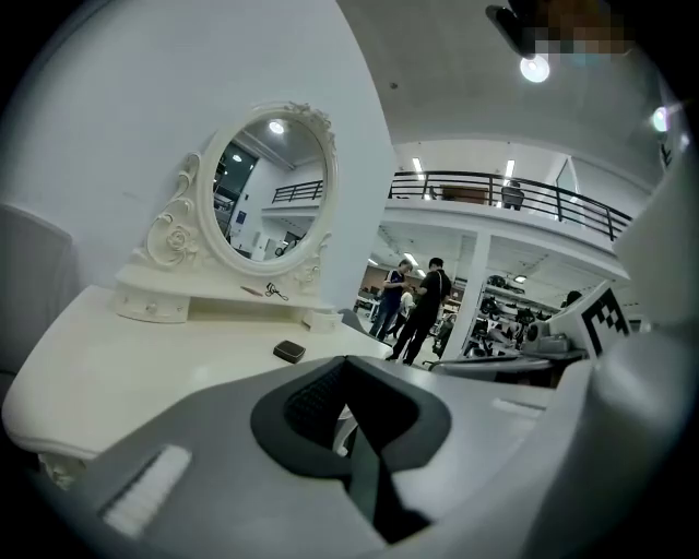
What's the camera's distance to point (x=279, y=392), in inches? 2.3 inches
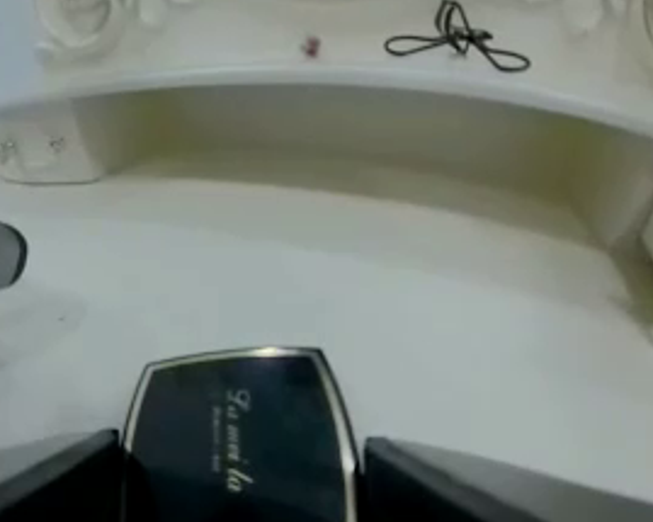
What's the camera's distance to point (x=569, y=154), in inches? 10.1 inches
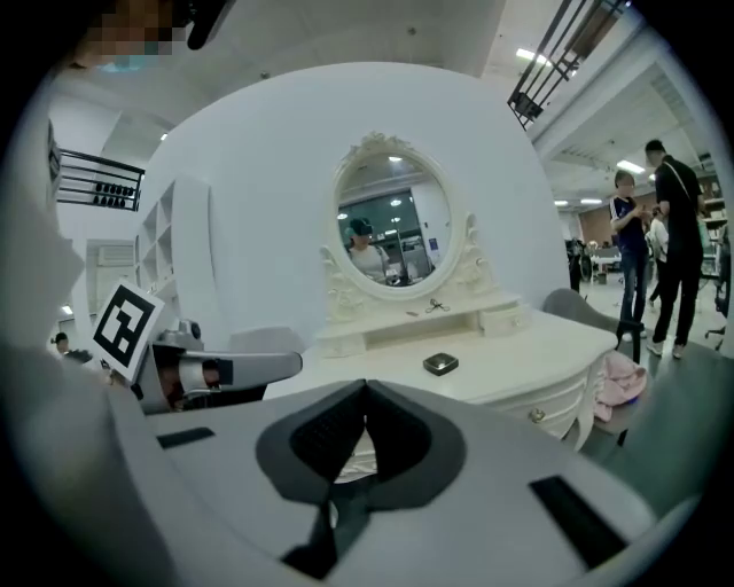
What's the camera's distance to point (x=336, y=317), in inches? 26.9 inches
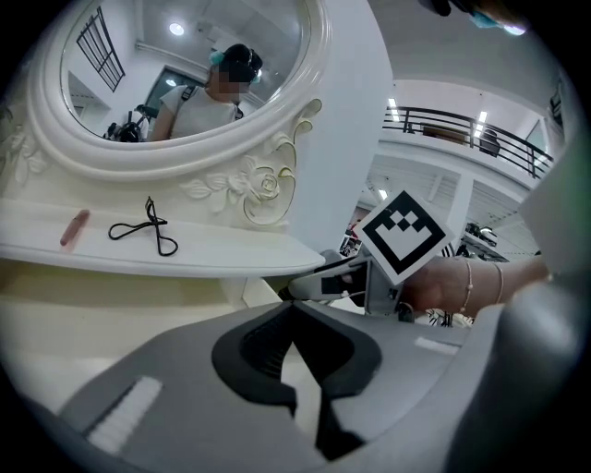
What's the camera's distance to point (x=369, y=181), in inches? 137.3 inches
